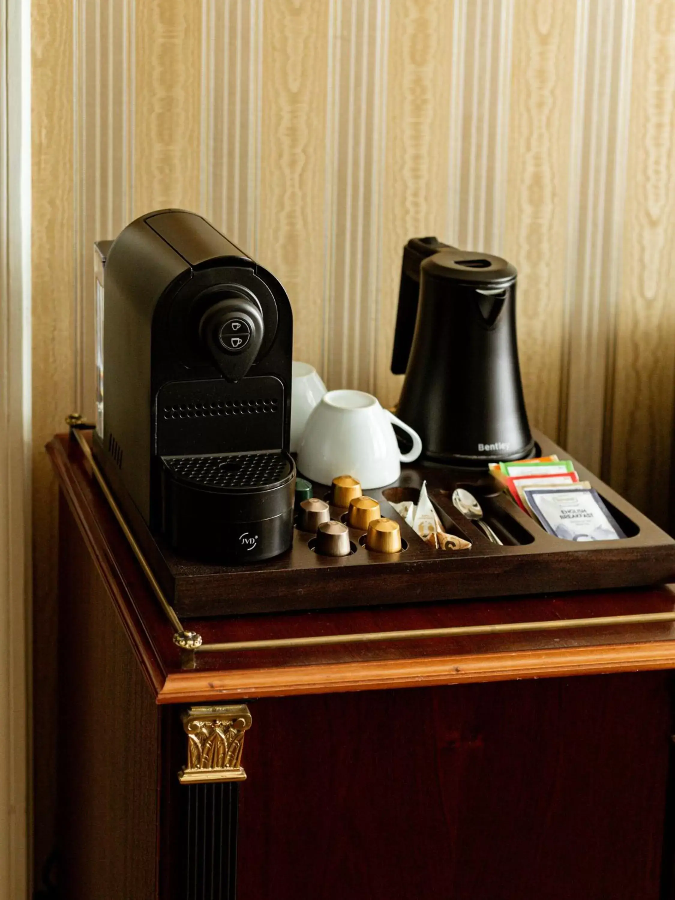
grip width for the coffee machine drip tray at (229, 505)	0.10 m
the tea bag packet at (572, 513) real-world length	0.09 m
the white ceramic cup at (353, 441) length	0.11 m
the white ceramic cup at (353, 441) - width	0.08 m
physical length of the black electric kettle	0.22 m
the kettle lid longest visible dimension	0.09 m
